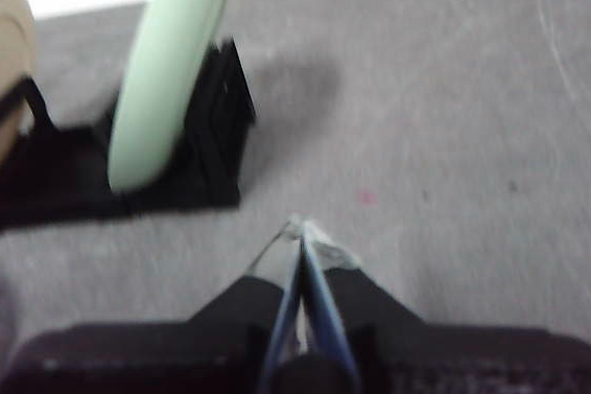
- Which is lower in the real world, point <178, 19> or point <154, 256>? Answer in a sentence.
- It's point <154, 256>.
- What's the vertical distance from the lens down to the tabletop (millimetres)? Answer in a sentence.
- It's 218 millimetres up.
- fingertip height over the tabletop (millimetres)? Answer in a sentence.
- The tips are 119 millimetres up.
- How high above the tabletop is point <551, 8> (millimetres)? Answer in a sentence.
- It's 0 millimetres up.
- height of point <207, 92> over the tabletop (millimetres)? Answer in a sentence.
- It's 79 millimetres up.
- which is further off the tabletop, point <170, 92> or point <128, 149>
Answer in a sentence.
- It's point <170, 92>.
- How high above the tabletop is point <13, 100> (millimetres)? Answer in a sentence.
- It's 67 millimetres up.
